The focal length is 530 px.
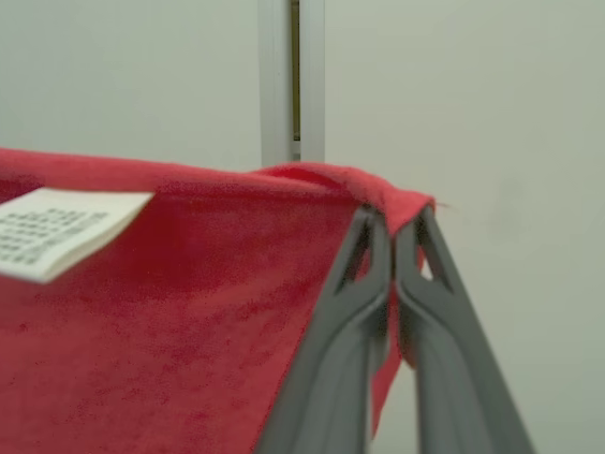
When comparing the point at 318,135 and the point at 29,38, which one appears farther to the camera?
the point at 29,38

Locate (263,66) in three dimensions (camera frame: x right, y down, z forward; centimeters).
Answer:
(-4.7, -19.8, 64.8)

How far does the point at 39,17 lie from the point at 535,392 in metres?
0.79

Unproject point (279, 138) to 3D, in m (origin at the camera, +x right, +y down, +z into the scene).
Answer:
(-0.027, -0.109, 0.658)

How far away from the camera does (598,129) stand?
1.772ft

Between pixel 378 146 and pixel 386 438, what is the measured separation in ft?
1.14

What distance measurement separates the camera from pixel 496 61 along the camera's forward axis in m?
0.56

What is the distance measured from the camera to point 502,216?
587mm

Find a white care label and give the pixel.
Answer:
(27,231)

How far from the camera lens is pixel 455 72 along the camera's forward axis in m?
0.58

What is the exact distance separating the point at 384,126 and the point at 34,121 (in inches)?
18.81

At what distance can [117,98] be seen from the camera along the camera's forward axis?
713 millimetres

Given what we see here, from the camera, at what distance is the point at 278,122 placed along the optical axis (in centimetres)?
65.5

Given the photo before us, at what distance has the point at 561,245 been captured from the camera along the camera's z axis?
22.52 inches

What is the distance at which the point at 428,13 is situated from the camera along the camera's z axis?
1.886 ft

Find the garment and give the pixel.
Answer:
(12, 367)

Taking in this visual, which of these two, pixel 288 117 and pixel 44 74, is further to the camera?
pixel 44 74

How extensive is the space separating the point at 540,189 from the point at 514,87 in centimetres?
12.0
